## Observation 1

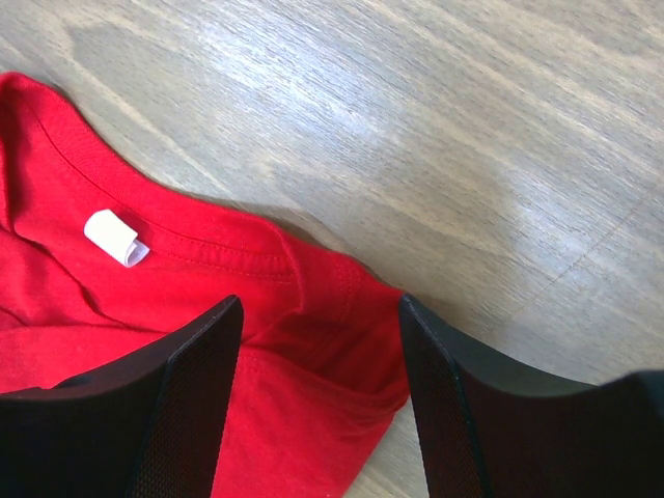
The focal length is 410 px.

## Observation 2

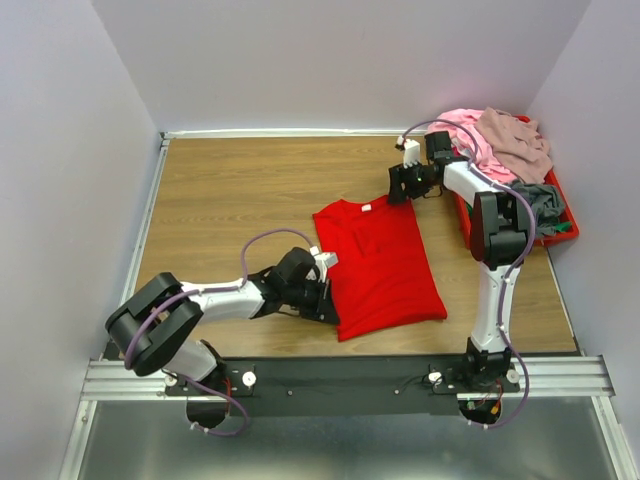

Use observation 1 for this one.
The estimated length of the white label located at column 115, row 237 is 29 mm.
